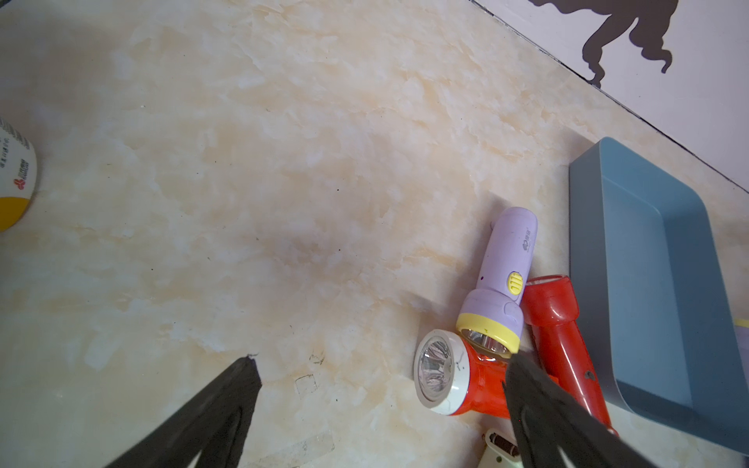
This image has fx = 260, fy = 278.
Looking at this frame, should the TCP go left to align with the grey-blue tray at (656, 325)? Answer: no
Given the gripper's current pointing direction, how far ahead of the fingertips is the grey-blue tray? (in millimeters) A rough figure will do. Answer: 146mm
